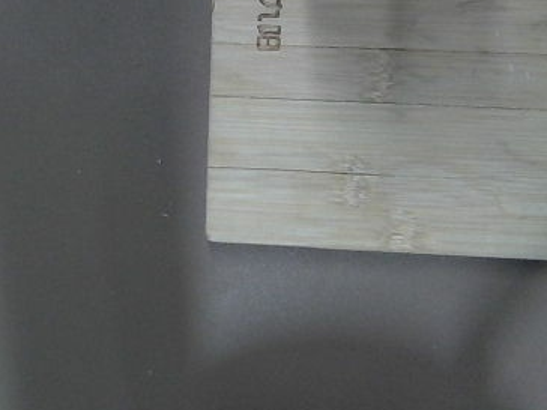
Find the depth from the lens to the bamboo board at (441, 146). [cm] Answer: Approximately 29.5 cm.
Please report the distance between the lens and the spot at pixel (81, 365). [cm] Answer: 33.3 cm from the camera.
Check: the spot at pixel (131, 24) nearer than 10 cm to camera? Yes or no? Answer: no
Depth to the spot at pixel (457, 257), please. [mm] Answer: Estimated at 320 mm.
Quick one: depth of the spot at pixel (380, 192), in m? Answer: About 0.299 m from the camera.
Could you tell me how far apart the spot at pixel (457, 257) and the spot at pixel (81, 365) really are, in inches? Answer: Around 7.1 in, point to point.
